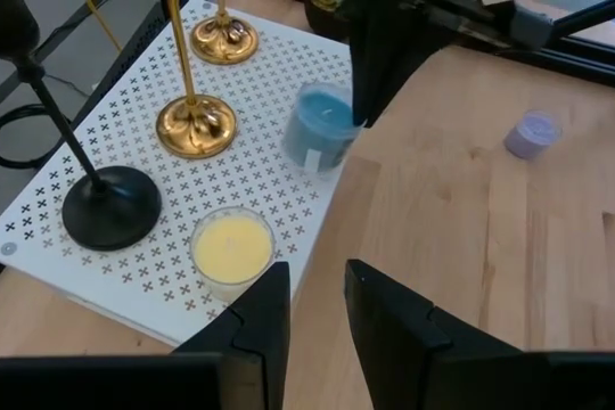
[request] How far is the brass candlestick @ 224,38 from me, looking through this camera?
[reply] 13.7 inches
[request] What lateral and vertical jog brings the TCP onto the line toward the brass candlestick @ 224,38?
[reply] left 2.5 inches and up 3.5 inches
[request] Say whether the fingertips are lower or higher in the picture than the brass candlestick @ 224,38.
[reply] lower
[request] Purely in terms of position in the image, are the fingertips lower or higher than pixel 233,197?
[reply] lower
